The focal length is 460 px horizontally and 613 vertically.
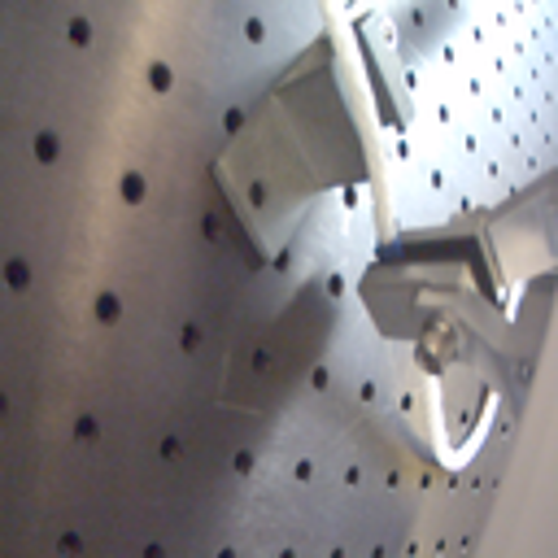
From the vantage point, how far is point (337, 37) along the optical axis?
0.350 ft

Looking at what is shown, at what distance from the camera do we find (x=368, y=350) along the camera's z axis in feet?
0.525

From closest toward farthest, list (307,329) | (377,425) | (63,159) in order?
(63,159) < (307,329) < (377,425)

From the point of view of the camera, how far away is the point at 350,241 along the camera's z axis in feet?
0.503

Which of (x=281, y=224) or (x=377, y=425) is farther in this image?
(x=377, y=425)

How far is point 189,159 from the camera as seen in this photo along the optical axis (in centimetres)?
11.8

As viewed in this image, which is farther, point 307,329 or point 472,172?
point 472,172

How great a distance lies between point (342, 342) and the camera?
15.2 centimetres

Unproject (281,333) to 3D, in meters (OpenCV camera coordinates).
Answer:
(-0.001, 0.011, 0.137)

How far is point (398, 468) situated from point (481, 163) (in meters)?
0.115

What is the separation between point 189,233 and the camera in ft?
0.390

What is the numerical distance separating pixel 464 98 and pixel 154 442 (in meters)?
0.172

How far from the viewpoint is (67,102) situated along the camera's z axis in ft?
0.322

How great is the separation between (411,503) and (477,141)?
0.422 feet

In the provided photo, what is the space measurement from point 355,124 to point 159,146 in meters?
0.051

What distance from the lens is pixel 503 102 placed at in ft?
0.720

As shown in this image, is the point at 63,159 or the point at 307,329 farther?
the point at 307,329

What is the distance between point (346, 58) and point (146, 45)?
0.051 m

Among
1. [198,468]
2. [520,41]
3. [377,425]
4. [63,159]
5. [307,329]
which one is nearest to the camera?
[63,159]

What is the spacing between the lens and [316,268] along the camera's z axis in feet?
0.474

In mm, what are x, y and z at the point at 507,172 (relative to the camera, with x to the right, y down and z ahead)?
(120, -44, 222)

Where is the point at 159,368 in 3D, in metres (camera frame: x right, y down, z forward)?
(-0.032, 0.017, 0.114)
